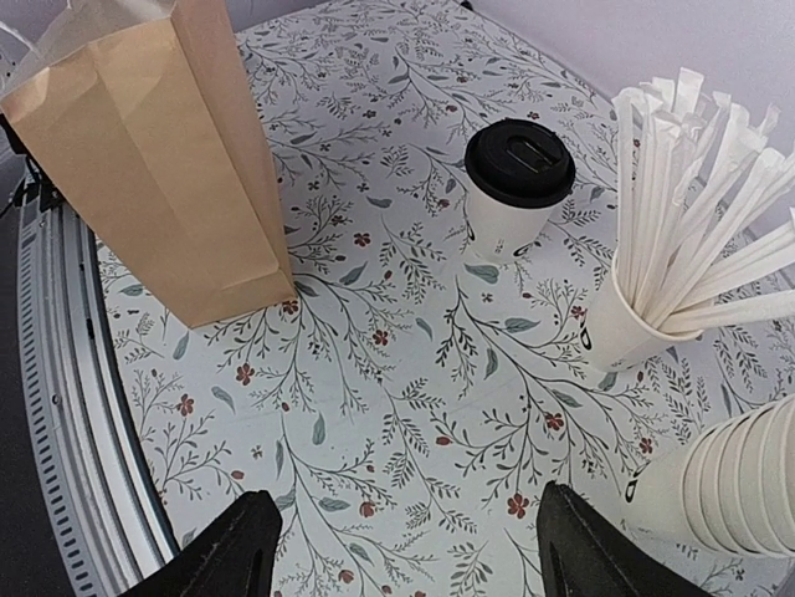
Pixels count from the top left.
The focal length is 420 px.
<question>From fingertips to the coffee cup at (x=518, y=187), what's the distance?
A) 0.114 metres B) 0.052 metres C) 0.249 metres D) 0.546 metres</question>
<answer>C) 0.249 metres</answer>
